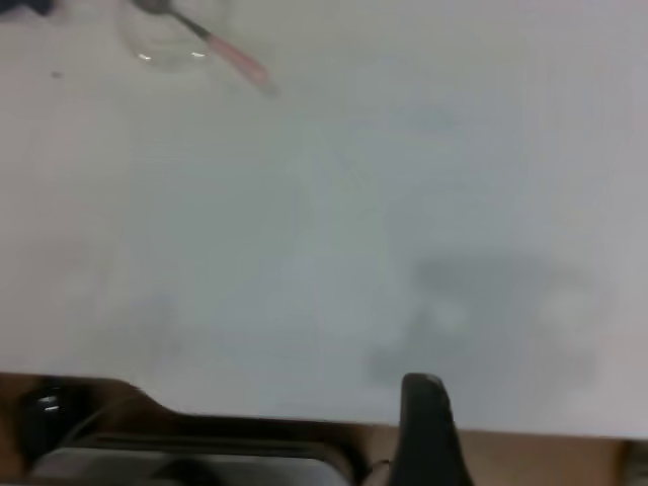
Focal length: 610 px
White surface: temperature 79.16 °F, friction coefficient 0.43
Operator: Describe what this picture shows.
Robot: A blurry view of a mostly bare white surface, with a pink-handled utensil resting on a clear round item near the top left and dark gripper parts along the bottom edge.
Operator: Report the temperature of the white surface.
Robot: 79.16 °F
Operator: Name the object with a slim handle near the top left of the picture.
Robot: Looks like a spoon
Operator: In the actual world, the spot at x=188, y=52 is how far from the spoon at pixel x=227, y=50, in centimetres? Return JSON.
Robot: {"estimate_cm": 3.0}
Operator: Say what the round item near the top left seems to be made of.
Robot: It seems to be made of clear glass or plastic.
